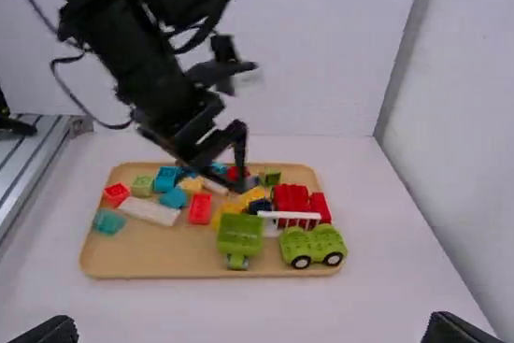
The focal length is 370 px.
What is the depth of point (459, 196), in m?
0.584
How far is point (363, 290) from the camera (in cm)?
51.4
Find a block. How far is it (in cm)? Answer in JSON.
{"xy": [198, 215], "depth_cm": 58.8}
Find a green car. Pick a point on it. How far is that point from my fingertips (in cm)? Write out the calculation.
Where the fingertips would meet: at (253, 335), depth ≈ 9.5 cm
Green car: at (321, 243), depth ≈ 53.5 cm
Forward = object depth − fingertip depth = 53.5 − 9.5 = 44.0 cm
Right of the fingertips ≈ 10.2 cm
Down from the fingertips ≈ 2.7 cm
Straight-line distance = √(forward² + right² + down²) = √(44.0² + 10.2² + 2.7²) = 45.2 cm
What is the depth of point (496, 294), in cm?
50.5
